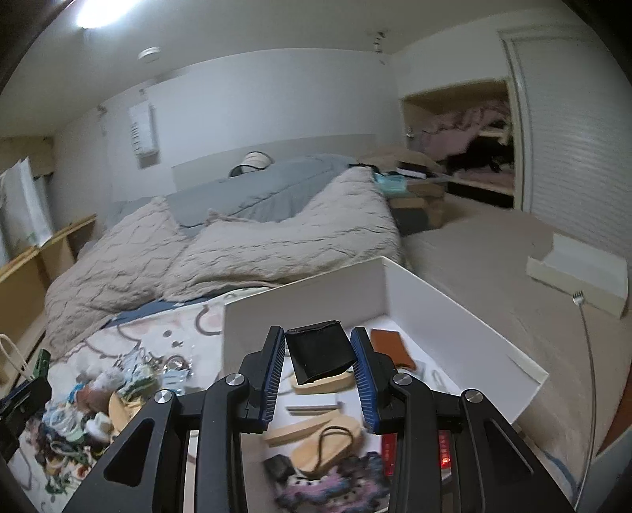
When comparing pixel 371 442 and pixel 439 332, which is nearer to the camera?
pixel 371 442

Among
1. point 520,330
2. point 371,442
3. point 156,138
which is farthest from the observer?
point 156,138

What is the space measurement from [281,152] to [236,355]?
1.147 metres

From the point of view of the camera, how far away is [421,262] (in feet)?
1.995

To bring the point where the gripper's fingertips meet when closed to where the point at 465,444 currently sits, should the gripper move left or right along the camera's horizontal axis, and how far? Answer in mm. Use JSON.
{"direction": "right", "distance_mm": 43}

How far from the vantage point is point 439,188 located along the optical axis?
0.742 m

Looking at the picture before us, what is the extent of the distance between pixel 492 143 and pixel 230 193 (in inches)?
48.93

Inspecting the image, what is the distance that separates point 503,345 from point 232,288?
52.6 centimetres

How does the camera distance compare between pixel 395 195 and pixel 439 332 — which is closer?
pixel 439 332

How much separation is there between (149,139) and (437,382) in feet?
4.503

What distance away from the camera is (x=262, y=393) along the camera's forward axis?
74 mm

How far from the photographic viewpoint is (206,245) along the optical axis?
683mm

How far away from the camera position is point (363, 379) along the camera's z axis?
0.285ft

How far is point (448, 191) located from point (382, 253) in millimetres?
1030

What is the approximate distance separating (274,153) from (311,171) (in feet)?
1.198

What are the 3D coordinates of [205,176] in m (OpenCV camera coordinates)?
(-0.580, -0.495, 1.099)

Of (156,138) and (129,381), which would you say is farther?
(156,138)

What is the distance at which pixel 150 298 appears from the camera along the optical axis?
62.1 cm

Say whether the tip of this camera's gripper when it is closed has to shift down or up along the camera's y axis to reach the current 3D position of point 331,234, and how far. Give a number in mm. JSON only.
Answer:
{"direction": "up", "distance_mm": 120}

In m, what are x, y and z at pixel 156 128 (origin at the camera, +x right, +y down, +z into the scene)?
(-0.836, -0.743, 0.893)

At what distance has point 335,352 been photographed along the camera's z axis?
0.332ft

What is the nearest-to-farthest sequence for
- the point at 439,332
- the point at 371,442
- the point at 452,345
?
the point at 371,442 → the point at 452,345 → the point at 439,332

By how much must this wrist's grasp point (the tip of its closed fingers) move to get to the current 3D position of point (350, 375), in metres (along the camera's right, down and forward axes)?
(0.042, 0.098, 0.168)

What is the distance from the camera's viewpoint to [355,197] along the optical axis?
610 millimetres

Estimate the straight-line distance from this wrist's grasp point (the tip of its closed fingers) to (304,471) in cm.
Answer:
17.4

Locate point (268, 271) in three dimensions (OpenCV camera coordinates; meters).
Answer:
(-0.108, -0.001, 0.529)

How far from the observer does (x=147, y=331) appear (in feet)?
1.537
